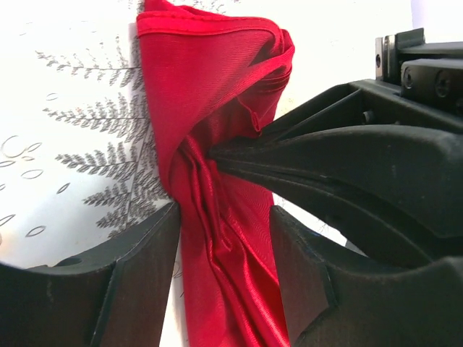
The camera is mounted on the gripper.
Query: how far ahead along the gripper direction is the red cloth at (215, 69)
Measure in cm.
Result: The fingertips would draw even with the red cloth at (215, 69) after a forward move of 2.9 cm.
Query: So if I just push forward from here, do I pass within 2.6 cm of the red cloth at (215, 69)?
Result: no
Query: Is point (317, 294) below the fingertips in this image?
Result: Yes.
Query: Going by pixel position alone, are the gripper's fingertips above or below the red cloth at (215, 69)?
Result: The gripper's fingertips appear below the red cloth at (215, 69) in the picture.
